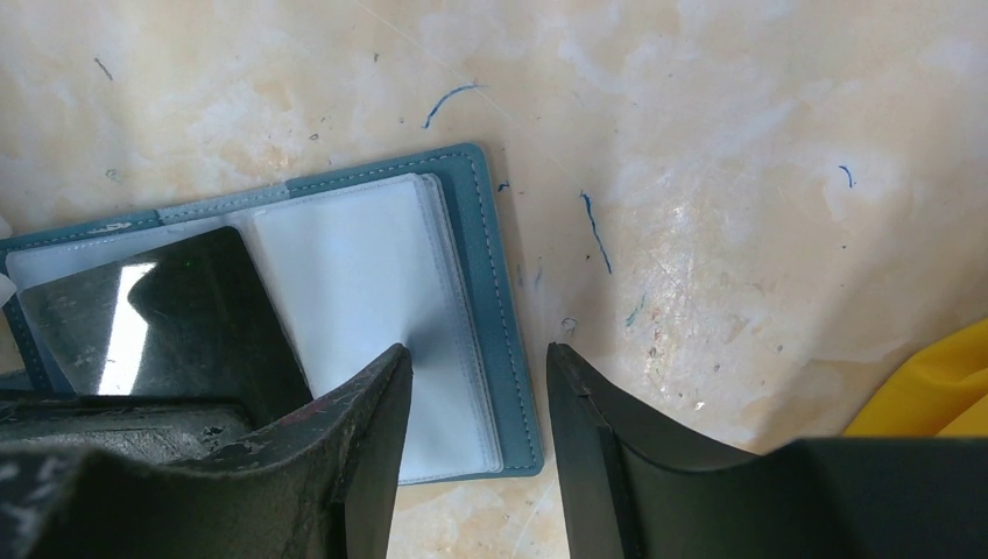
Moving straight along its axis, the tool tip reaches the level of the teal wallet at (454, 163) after 3.6 cm.
